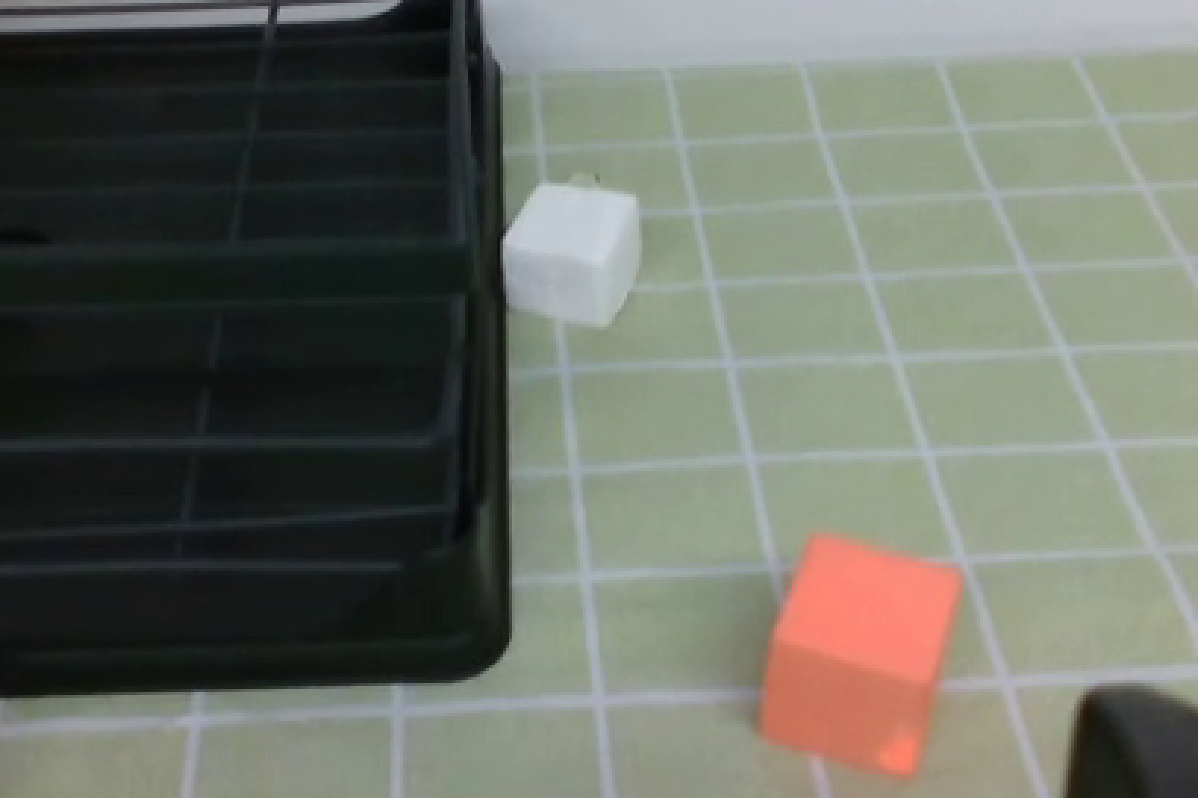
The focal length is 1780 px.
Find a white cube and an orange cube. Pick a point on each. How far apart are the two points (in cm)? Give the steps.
White cube: at (572, 239), depth ≈ 54.4 cm
Orange cube: at (855, 664), depth ≈ 40.5 cm
Offset across the image ≈ 11.8 cm
Depth offset = 54.4 - 40.5 = 13.9 cm
Total distance = √(offset across the image² + depth offset²) = √(11.8² + 13.9²) = 18.2 cm
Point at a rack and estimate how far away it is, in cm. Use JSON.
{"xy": [122, 378], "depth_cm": 50.2}
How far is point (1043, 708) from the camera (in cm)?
43.8
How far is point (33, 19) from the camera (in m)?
0.663
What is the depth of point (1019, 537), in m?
0.481
